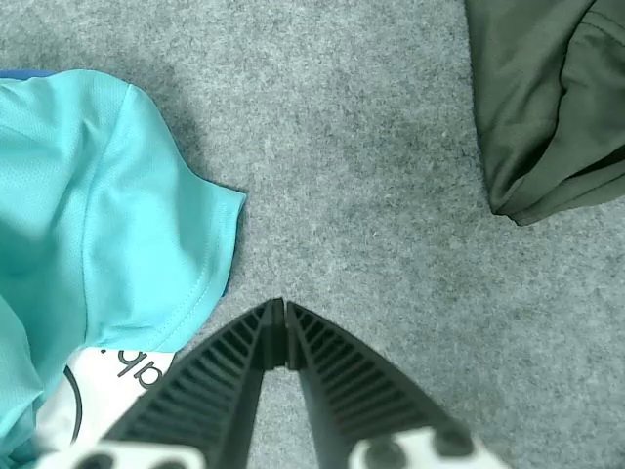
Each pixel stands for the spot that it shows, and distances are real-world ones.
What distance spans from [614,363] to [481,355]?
0.076 meters

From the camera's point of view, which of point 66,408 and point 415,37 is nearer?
point 66,408

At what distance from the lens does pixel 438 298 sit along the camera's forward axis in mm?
261

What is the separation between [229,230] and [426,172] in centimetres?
12.1

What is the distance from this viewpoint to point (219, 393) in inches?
3.68

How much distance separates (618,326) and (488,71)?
0.164 m

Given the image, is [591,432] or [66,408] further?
[591,432]

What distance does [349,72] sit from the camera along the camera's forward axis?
266mm

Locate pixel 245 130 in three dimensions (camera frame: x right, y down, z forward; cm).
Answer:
(-4.0, -6.4, 26.8)

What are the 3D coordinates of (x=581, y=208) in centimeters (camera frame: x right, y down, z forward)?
(15.8, -1.6, 25.8)

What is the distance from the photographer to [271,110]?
0.268 metres

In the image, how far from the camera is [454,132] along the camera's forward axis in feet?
0.859

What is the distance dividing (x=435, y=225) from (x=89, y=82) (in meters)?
0.200

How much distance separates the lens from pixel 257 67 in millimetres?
269

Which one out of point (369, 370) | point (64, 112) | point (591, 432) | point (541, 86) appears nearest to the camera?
point (369, 370)

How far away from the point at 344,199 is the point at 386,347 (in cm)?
9.1

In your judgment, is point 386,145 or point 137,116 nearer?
point 137,116

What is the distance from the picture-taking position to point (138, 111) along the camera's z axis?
8.79 inches

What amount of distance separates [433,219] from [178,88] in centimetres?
17.4

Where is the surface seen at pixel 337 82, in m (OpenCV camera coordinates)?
(0.016, -0.092, 0.266)

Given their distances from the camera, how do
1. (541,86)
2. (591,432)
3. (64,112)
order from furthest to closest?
(591,432), (541,86), (64,112)

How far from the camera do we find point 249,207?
0.876 feet

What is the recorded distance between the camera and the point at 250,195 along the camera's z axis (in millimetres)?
267
